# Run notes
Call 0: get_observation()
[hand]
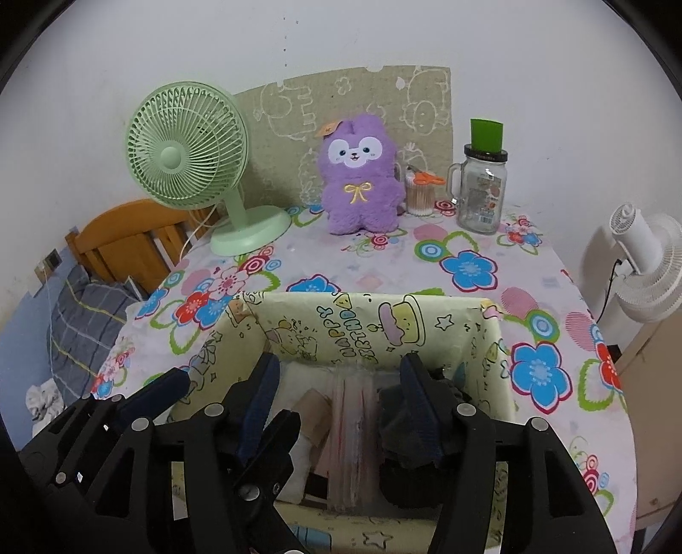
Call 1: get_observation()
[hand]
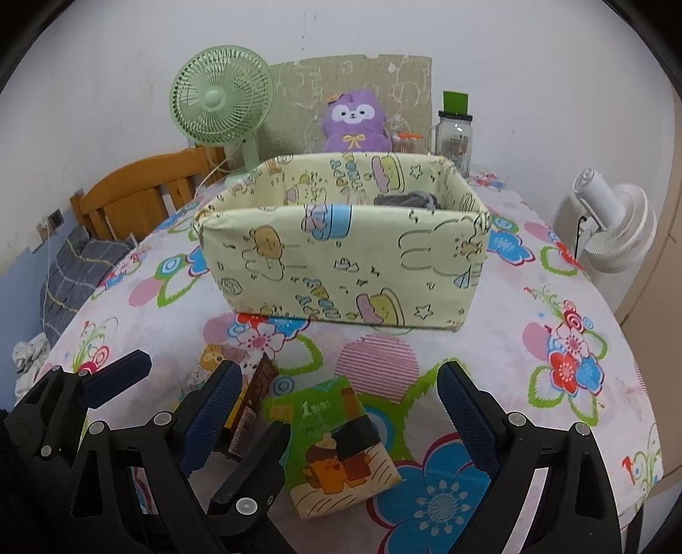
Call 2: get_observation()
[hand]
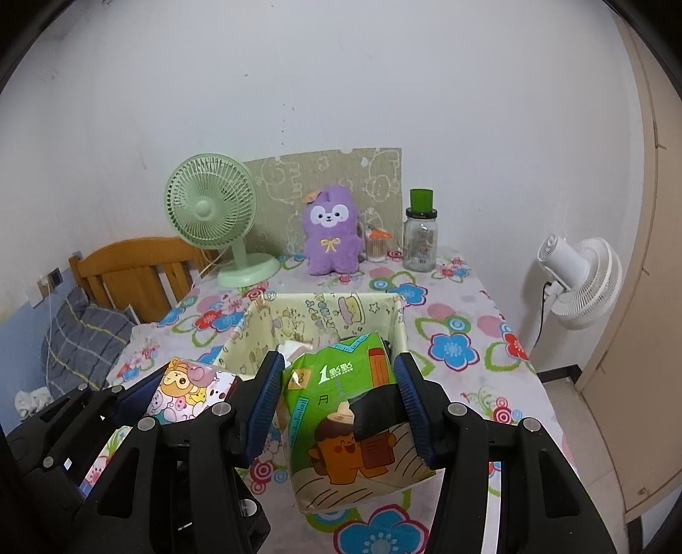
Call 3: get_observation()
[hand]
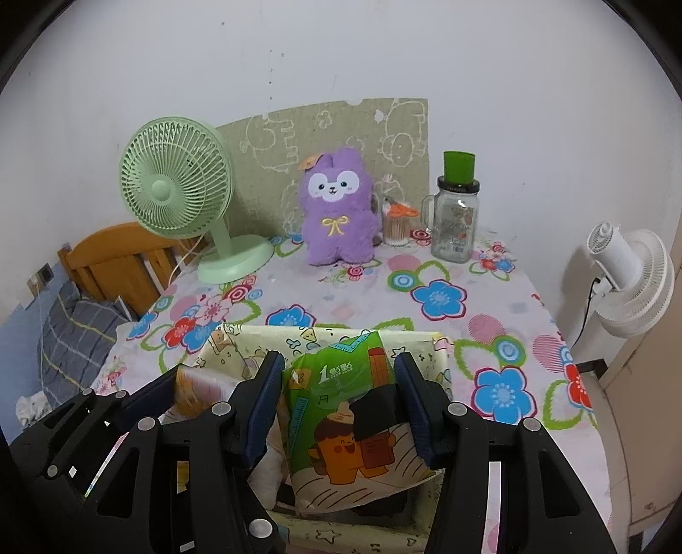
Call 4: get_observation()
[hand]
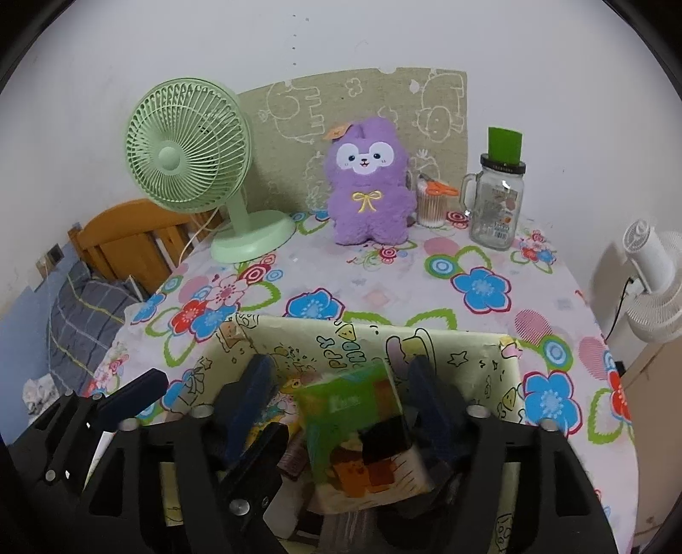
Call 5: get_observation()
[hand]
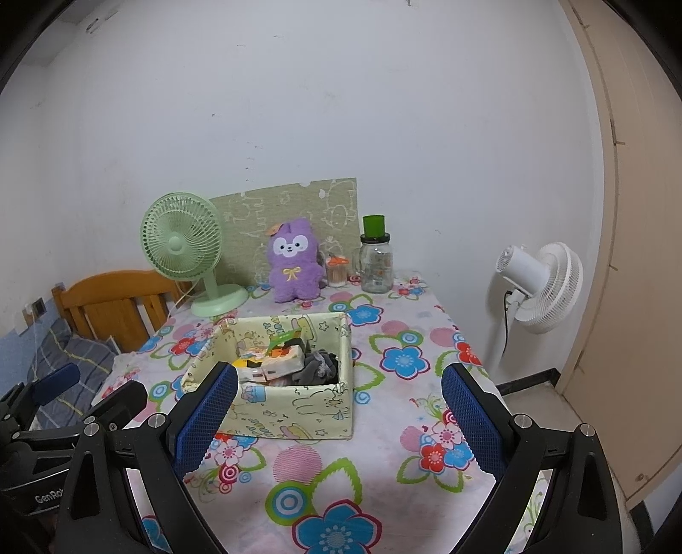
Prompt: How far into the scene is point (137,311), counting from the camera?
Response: 800 mm

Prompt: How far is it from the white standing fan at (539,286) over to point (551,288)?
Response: 45 mm

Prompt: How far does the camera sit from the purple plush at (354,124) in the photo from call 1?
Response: 453 mm

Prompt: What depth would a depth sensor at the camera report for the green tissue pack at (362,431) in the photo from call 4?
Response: 110 mm

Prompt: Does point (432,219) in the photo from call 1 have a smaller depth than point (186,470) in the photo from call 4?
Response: no

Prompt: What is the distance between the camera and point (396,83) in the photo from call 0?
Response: 355 mm

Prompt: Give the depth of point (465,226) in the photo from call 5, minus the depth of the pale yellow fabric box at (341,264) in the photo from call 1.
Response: 558 mm

